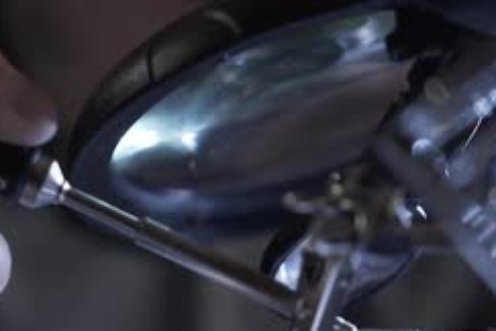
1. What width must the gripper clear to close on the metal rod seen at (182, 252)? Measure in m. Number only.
0.007
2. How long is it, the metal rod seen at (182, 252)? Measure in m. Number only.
0.064
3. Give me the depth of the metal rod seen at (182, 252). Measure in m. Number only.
0.466
